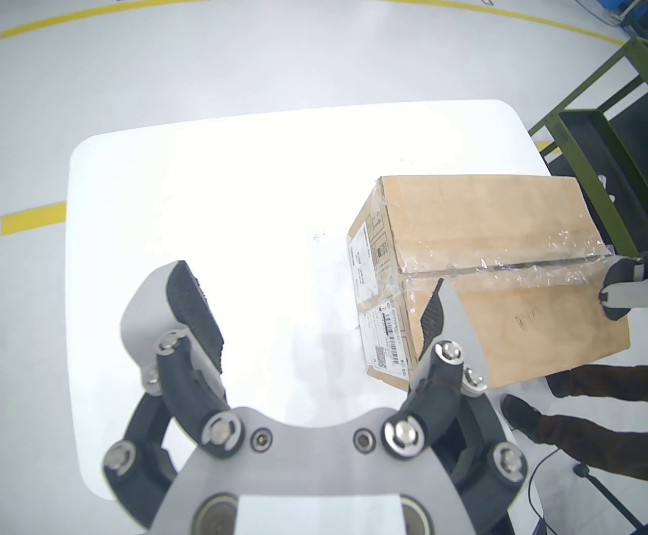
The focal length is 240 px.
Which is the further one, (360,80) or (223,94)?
(360,80)

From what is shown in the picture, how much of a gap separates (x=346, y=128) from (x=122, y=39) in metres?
1.759

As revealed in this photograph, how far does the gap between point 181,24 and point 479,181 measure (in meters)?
1.998

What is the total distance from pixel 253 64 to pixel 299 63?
0.865 ft

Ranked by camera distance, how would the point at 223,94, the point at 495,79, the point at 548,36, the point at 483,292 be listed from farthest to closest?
the point at 548,36
the point at 495,79
the point at 223,94
the point at 483,292

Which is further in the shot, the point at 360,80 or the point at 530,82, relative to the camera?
the point at 530,82

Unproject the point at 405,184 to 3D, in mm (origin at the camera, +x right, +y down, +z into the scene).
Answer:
(105, -100, 280)

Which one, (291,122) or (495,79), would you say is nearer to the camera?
(291,122)

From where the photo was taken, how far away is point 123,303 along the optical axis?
1.169 feet

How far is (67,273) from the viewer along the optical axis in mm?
356

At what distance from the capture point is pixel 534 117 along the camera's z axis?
151.5 cm

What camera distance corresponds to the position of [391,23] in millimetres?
1578

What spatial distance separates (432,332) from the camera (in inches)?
4.13

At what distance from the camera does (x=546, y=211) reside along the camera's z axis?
29.7 centimetres

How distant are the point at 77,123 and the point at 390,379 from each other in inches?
67.33

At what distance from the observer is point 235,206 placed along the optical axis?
0.420 metres

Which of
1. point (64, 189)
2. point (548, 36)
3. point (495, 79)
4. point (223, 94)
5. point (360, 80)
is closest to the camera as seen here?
point (64, 189)

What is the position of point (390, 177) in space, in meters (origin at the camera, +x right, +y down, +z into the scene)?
(0.088, -0.109, 0.280)

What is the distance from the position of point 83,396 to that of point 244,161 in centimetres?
44.7

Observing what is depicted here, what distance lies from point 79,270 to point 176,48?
5.294ft

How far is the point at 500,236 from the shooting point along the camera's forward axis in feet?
0.911

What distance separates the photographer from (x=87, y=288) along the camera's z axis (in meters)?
0.355

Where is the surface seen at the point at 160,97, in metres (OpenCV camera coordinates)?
(-0.793, -0.885, 1.175)
